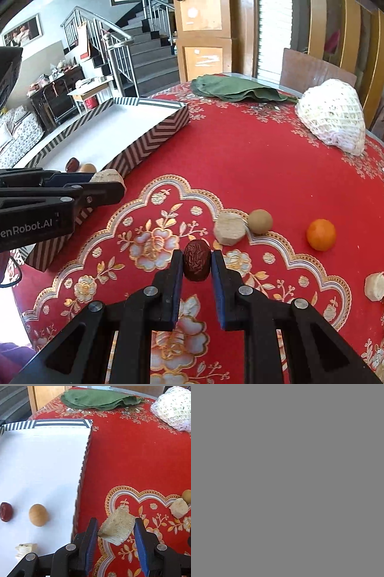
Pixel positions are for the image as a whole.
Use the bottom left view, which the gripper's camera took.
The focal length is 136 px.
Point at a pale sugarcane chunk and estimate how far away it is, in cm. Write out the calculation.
Position in the image: (118, 530)
Endpoints: (106, 541), (129, 513)
Apparent span = √((129 − 106)² + (541 − 513)²) = 36 px
Physical span ≈ 3.1 cm
Distance from the camera = focal length × physical span ÷ apparent span = 136 × 3.1 ÷ 36 = 11.7 cm
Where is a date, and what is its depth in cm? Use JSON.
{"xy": [6, 511], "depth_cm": 13.9}
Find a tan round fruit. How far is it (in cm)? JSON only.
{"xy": [38, 515], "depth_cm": 14.3}
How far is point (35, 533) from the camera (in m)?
0.149
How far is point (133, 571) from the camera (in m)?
0.148
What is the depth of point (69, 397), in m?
0.345
